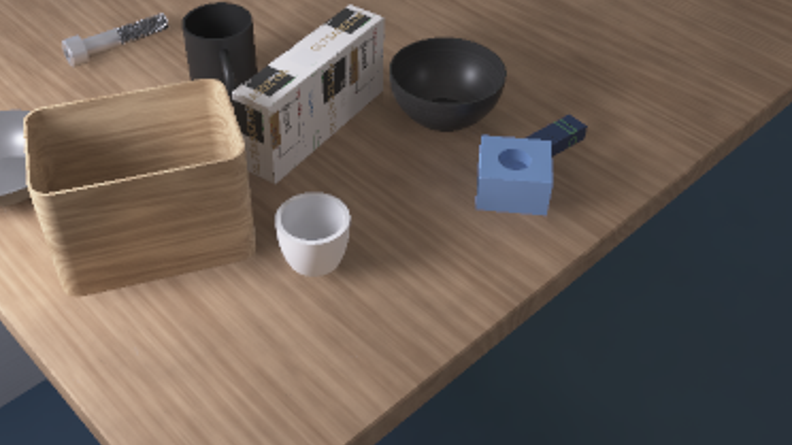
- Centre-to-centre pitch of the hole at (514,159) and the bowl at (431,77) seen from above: 121 mm
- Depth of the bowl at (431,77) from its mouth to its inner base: 54 mm
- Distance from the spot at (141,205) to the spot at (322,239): 143 mm
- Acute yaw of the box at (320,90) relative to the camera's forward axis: 32 degrees
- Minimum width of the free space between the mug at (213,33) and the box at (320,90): 41 mm
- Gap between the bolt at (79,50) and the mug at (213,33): 85 mm
